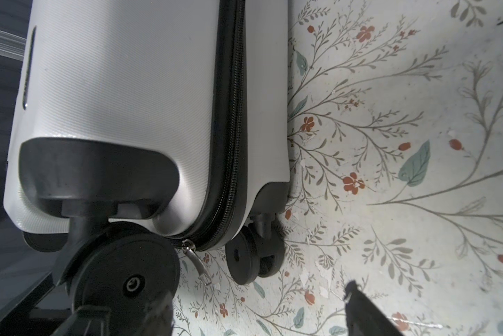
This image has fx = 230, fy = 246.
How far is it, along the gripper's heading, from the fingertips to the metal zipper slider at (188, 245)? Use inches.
around 3.2in
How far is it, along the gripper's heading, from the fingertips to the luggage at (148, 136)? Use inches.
around 2.8in
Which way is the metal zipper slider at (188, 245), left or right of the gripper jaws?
left
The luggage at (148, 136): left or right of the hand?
left
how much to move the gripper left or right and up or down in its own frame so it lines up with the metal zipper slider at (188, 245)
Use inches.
left by 2.2in and down by 1.9in
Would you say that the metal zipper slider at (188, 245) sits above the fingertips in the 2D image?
yes
